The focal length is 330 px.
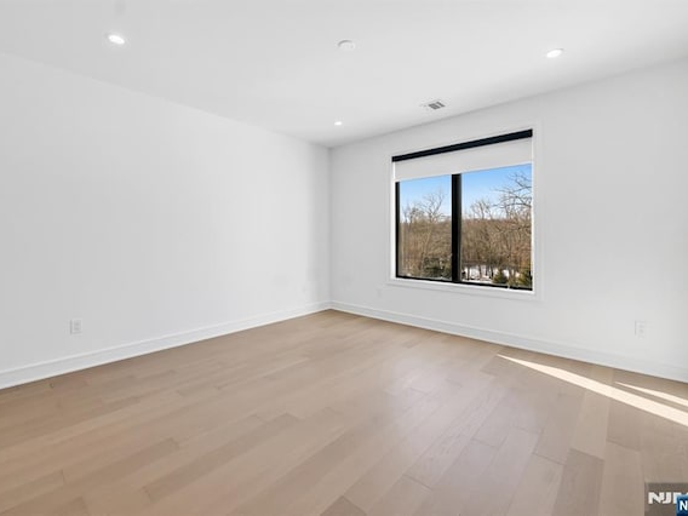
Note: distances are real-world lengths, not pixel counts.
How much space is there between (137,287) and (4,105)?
70.9 inches

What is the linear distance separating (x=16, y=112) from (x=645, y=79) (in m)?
5.28

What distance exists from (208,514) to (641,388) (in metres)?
3.19

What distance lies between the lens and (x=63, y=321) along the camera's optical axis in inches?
112

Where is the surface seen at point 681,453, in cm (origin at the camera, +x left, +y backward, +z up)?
(-183, -184, -107)

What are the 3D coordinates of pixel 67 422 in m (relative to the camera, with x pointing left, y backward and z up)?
(1.80, -2.07, -1.07)

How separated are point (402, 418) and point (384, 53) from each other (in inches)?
108

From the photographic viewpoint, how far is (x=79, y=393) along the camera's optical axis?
247 centimetres

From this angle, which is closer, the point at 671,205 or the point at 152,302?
the point at 671,205

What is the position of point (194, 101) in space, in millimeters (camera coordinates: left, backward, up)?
(1621, -3492, 1695)

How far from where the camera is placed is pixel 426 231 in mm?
4604

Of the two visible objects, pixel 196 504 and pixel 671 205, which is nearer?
pixel 196 504

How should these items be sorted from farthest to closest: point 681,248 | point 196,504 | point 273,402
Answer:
point 681,248
point 273,402
point 196,504

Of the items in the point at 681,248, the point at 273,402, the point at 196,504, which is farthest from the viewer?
the point at 681,248

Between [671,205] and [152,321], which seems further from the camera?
[152,321]

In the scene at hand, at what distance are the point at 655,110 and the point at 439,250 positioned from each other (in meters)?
2.40

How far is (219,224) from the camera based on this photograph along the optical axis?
400cm

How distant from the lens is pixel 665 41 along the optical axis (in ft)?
8.34

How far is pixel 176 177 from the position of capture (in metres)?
3.56

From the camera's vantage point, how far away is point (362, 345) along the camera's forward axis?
11.9ft

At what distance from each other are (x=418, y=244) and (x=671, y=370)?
9.04 feet

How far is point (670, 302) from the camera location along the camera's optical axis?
2842 mm

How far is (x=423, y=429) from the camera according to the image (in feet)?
6.69
